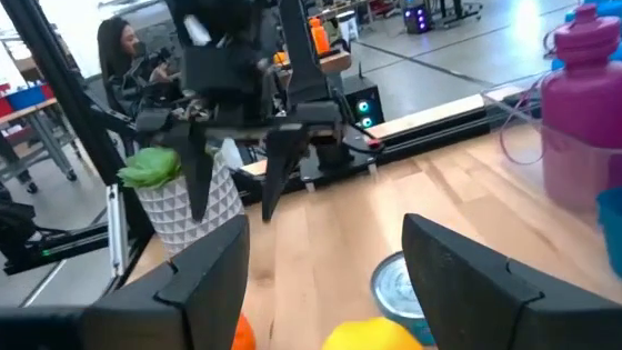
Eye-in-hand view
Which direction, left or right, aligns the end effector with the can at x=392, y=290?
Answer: right
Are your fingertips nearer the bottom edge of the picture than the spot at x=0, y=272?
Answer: no
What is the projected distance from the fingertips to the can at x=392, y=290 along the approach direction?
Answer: 0.165 metres
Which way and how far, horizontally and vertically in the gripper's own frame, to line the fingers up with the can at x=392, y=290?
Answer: 0.075 metres to the right / 0.159 metres down
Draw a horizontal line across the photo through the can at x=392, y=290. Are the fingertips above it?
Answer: yes
